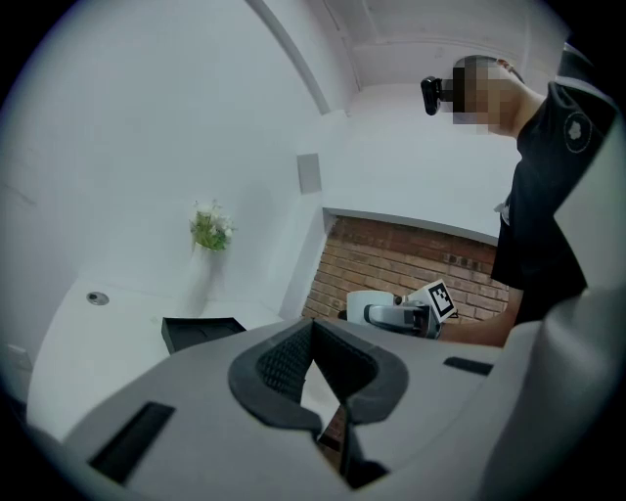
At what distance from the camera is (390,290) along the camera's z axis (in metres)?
0.696

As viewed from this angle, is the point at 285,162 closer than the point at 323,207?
Yes

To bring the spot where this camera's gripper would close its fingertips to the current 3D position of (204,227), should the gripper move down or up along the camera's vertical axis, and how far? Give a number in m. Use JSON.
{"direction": "up", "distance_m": 0.123}

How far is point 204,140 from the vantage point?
38.0cm

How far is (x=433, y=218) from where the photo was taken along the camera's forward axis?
0.563m

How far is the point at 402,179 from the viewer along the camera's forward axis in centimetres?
67.5

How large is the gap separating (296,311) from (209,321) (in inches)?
22.23

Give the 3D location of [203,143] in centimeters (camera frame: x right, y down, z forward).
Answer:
(-38.4, -37.5, 38.1)

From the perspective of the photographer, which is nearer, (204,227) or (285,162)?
(204,227)

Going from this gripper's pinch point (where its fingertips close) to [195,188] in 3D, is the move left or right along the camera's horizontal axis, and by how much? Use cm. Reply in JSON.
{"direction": "left", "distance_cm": 41.6}

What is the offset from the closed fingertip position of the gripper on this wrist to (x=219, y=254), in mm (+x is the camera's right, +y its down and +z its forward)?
(-392, -32, 439)

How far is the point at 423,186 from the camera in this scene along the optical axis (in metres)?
0.618

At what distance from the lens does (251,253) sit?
68.5 centimetres

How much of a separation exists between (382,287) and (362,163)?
73.6 cm

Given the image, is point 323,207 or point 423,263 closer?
point 423,263

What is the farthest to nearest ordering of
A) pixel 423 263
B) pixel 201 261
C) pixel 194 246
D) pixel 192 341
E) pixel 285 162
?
1. pixel 285 162
2. pixel 423 263
3. pixel 194 246
4. pixel 201 261
5. pixel 192 341

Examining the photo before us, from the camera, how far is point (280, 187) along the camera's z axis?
2.424ft

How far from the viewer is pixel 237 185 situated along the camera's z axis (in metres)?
0.544

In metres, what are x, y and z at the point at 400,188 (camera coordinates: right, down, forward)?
(0.456, -0.320, 0.670)

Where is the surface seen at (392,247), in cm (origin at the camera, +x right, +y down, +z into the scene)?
(43.9, -1.4, 75.4)

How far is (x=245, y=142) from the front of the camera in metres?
0.514

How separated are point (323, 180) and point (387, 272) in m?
0.622

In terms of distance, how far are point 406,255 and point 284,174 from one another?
78.7 cm

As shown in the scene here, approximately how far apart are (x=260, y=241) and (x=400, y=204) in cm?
72.1

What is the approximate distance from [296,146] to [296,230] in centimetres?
50.2

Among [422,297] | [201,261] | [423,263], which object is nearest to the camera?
[422,297]

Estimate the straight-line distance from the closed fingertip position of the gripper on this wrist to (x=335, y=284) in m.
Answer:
0.751
